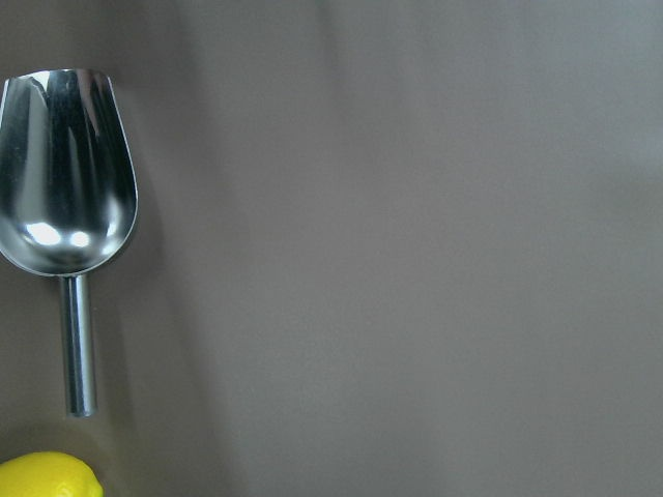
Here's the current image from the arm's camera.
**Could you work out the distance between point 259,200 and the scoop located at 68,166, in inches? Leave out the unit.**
5.2

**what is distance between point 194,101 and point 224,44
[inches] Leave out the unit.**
1.9

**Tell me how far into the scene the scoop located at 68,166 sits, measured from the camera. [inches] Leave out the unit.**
13.0

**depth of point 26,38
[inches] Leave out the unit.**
13.4

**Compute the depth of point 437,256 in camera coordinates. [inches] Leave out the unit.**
15.2

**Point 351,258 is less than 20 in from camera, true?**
Yes

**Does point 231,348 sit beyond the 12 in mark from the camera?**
Yes

